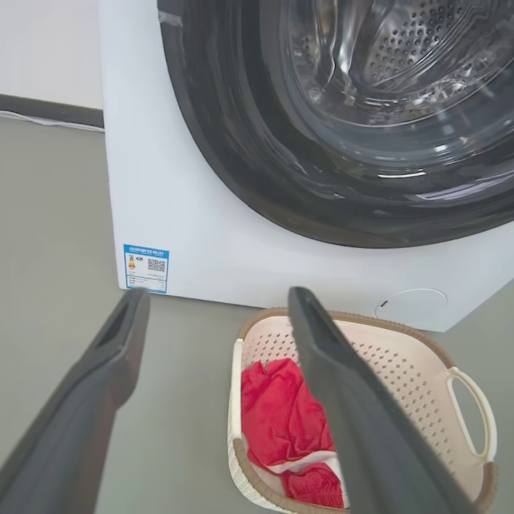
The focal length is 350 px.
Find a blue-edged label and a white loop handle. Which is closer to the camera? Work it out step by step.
Blue-edged label: at (143, 259), depth ≈ 53.1 cm
White loop handle: at (486, 455), depth ≈ 36.3 cm
Depths: 36.3 < 53.1
Answer: white loop handle
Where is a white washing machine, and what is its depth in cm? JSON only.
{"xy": [365, 147], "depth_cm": 38.2}
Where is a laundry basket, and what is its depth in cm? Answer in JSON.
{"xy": [410, 363], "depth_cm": 48.4}
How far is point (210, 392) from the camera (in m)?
0.52
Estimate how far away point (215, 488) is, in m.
0.44
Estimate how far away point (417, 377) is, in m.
0.48
